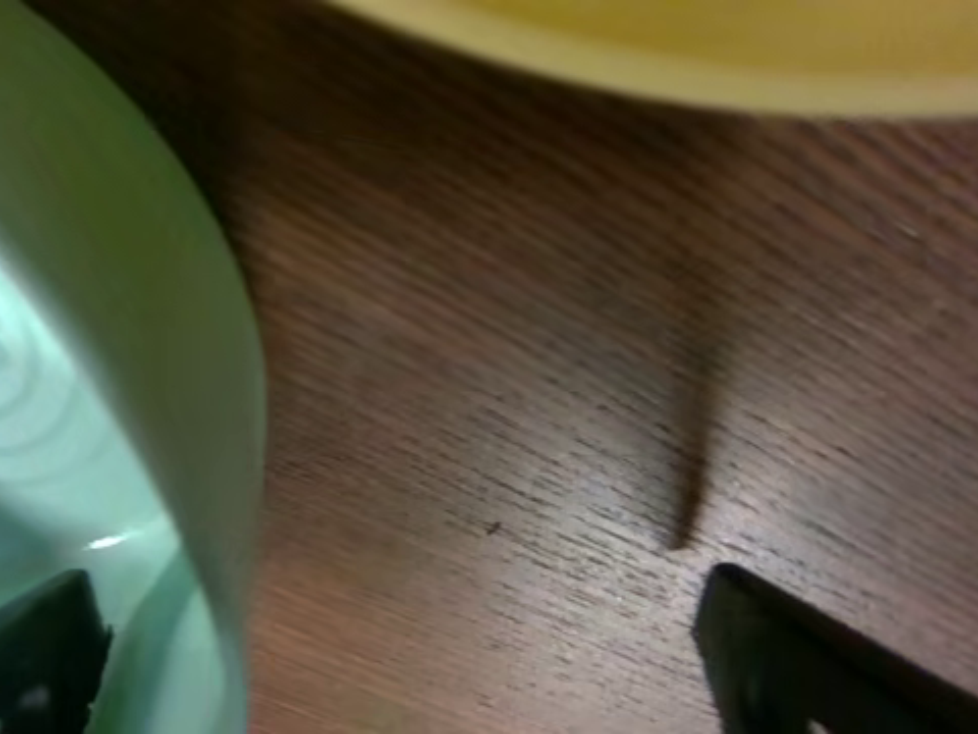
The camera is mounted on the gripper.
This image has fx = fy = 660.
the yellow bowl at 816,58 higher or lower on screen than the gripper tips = higher
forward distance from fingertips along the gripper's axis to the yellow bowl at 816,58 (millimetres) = 6
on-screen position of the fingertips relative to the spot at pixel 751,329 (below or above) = below
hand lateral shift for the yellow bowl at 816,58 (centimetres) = 4 right
